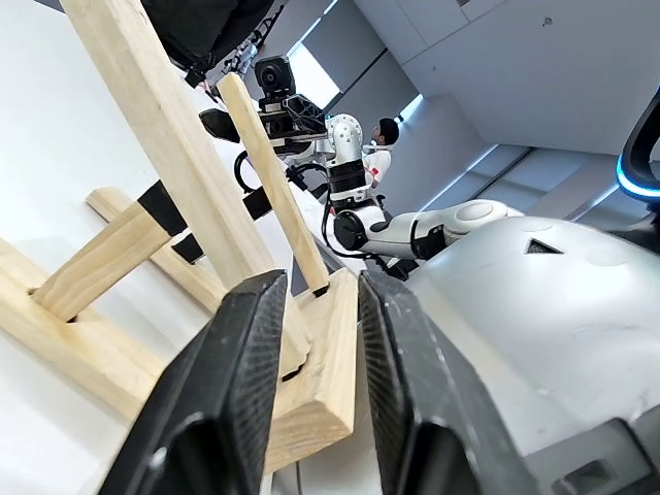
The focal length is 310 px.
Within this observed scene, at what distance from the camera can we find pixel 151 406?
0.06 meters

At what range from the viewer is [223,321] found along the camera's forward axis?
6.9 cm

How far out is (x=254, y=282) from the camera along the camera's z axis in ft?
0.27

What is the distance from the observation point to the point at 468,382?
0.06 meters

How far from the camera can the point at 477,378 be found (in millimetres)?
63

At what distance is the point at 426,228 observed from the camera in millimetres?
408

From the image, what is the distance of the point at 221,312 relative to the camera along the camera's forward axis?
0.236 ft
